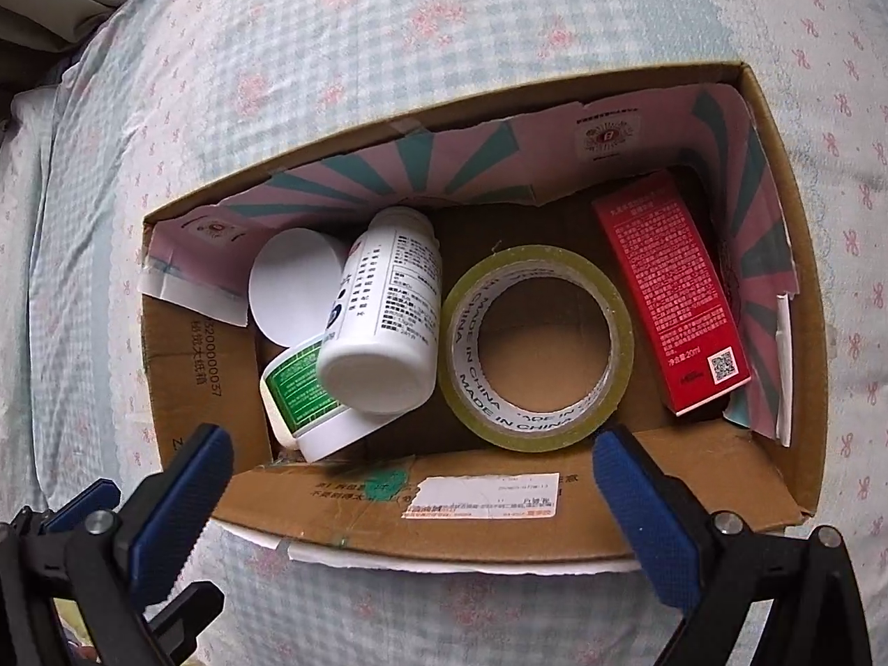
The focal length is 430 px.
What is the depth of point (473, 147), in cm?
16.7
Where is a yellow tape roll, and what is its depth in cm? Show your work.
Location: (487, 413)
Opposite edges: (536, 245), (536, 451)
Apparent size = 451 - 245 = 206 px
True size ≈ 9.4 cm
Distance = focal length * true size / apparent size = 430 * 9.4 / 206 = 19.6 cm
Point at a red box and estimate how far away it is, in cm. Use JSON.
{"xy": [646, 222], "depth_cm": 17.1}
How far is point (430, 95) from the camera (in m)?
0.25
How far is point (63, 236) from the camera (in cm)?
49.0
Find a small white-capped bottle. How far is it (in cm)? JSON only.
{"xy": [375, 363], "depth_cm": 16.0}
